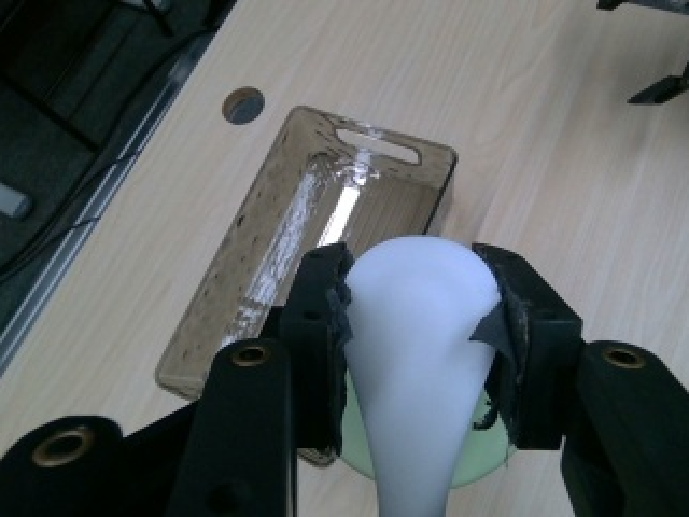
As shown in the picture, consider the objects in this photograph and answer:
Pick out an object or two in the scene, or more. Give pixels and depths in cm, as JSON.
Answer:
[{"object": "bin", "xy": [265, 227], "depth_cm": 44.5}]

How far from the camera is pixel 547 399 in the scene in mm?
78

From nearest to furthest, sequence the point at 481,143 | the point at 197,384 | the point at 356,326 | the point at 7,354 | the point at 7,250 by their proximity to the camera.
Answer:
the point at 356,326, the point at 197,384, the point at 481,143, the point at 7,354, the point at 7,250

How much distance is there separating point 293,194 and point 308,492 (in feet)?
0.890

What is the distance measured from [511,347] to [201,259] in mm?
431

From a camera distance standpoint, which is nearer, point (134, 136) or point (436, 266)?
point (436, 266)

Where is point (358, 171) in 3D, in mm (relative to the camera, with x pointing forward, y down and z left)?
(471, -88, -14)

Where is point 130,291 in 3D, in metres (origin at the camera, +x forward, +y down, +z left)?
(0.482, 0.034, 0.216)

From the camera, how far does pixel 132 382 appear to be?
45.2 centimetres

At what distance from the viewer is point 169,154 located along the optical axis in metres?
0.527

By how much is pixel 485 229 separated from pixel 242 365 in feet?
1.275

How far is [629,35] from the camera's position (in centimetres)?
46.0

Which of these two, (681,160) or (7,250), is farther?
(7,250)

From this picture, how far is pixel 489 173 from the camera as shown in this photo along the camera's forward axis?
0.443 meters

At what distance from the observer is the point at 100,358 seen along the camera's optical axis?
0.466 metres

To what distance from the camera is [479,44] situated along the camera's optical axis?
1.609ft

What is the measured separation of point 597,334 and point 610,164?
16.1 cm

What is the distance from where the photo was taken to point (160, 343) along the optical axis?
0.459 metres
